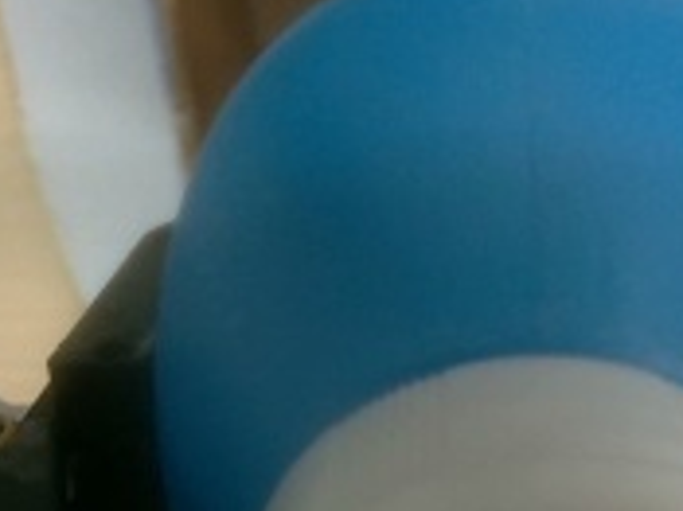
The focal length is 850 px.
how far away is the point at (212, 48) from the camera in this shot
304mm.
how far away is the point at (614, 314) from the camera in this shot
68mm.
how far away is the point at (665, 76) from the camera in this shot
74mm.
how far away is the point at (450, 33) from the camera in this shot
76mm.
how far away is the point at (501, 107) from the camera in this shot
72mm.
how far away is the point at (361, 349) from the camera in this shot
70mm.
